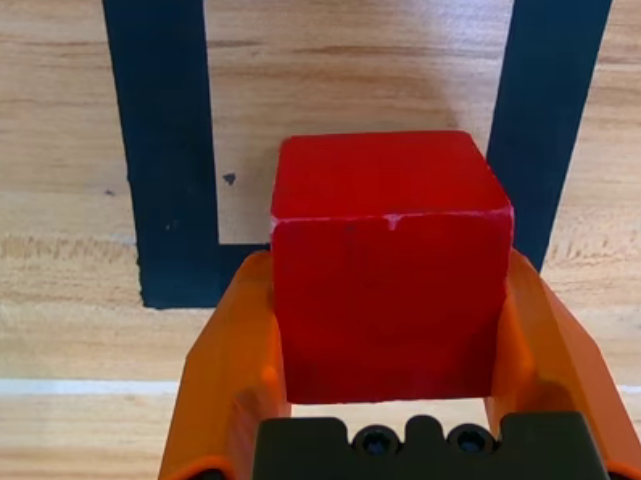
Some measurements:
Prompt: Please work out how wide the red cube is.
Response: 1.6 in

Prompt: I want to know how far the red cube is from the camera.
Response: 4.1 in

